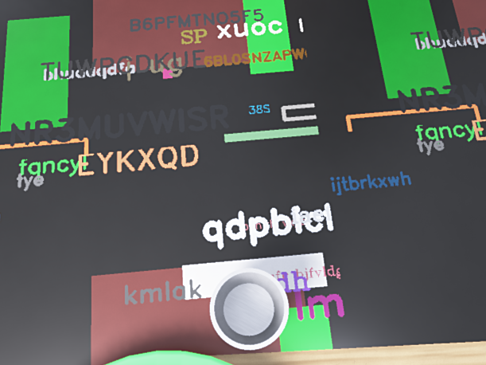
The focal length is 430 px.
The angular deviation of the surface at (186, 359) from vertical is 65 degrees.
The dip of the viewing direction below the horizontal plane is 73 degrees.
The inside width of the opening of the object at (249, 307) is 4.9 cm.
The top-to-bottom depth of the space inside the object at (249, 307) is 4.4 cm.
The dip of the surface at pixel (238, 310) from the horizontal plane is 0 degrees.
